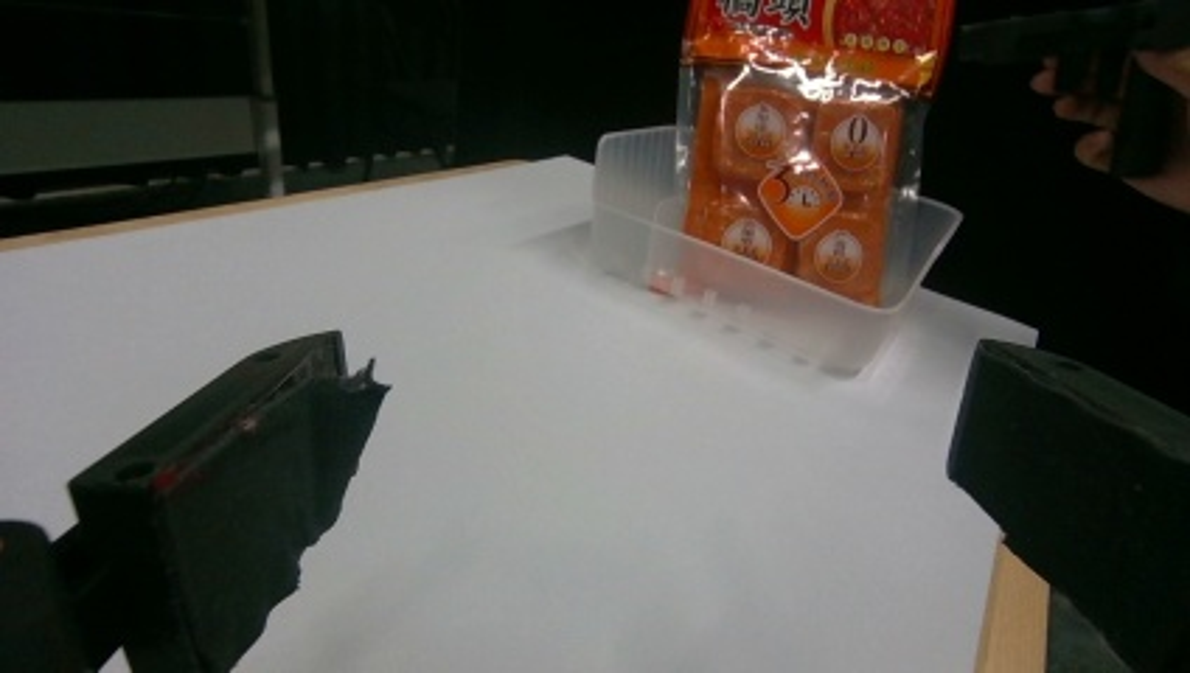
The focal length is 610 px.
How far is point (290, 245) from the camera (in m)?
0.414
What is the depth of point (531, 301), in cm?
40.1
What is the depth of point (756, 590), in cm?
23.2
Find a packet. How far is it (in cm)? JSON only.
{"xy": [806, 74], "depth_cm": 39.4}
